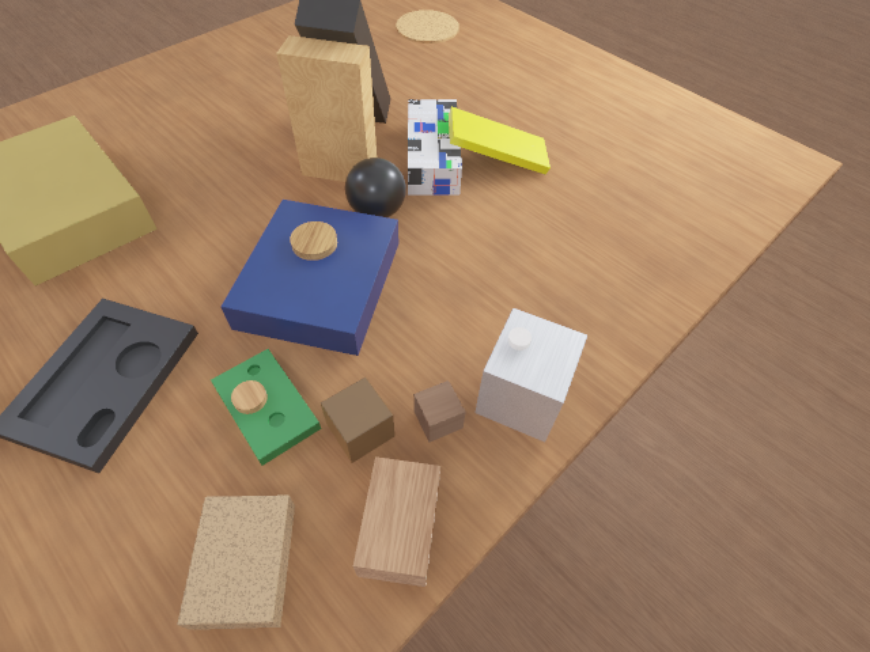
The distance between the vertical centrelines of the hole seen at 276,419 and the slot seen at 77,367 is 188 mm.
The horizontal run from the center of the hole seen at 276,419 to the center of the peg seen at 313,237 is 181 mm.
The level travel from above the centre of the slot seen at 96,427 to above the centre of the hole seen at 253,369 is 130 mm.
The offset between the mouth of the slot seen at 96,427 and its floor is 10 mm.
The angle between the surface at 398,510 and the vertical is 90°.
